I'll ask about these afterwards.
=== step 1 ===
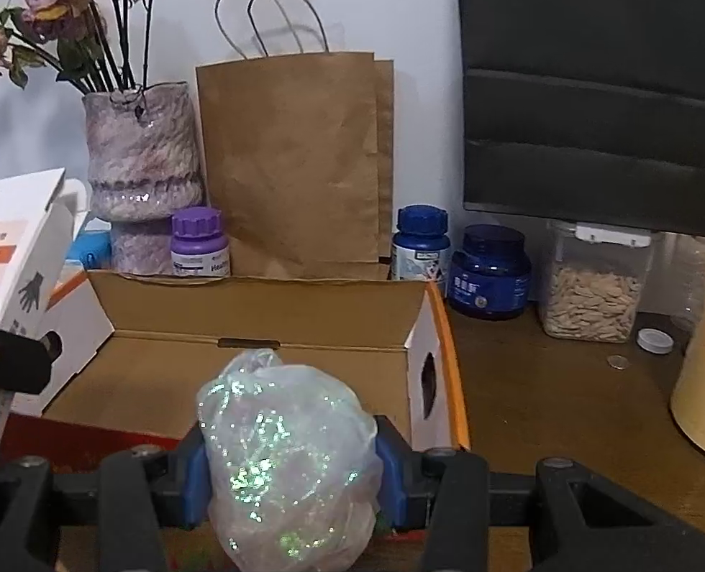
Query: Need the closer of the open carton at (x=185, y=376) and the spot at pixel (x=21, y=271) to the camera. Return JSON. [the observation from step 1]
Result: {"result": "spot at pixel (x=21, y=271)"}
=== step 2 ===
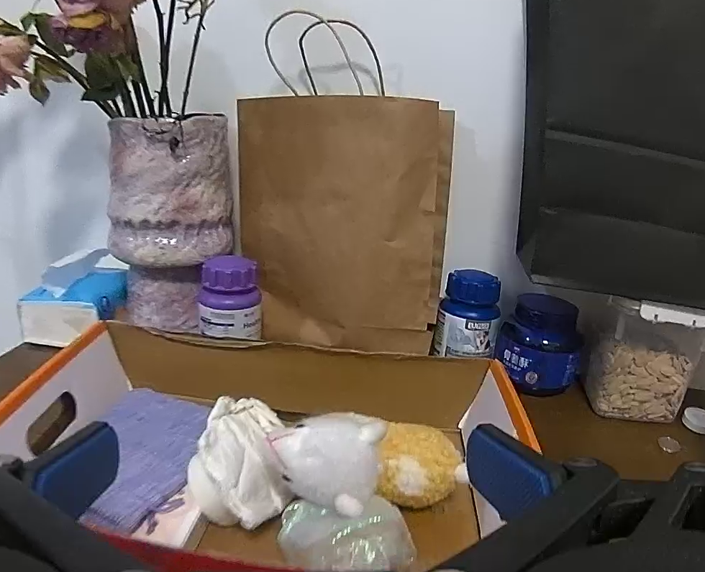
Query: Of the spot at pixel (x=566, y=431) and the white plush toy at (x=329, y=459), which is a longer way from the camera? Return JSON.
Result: {"result": "spot at pixel (x=566, y=431)"}
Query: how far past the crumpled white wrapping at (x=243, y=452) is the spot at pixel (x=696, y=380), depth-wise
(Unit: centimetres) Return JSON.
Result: {"result_cm": 24.1}
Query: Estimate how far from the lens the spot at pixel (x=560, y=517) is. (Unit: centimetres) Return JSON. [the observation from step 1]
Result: {"result_cm": 7.3}
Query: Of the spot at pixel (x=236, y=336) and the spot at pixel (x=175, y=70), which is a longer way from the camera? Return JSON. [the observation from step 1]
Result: {"result": "spot at pixel (x=175, y=70)"}
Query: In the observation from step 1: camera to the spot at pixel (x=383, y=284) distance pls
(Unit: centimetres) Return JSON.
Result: {"result_cm": 45.8}
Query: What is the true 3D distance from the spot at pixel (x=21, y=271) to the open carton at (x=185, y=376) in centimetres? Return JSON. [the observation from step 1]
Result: {"result_cm": 28.1}
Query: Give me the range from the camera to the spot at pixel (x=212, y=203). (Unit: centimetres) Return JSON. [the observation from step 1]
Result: {"result_cm": 60.0}
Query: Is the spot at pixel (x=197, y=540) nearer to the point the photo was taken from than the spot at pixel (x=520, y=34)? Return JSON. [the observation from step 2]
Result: {"result": true}
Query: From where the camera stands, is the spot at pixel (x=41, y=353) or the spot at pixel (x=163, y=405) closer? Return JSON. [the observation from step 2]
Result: {"result": "spot at pixel (x=163, y=405)"}
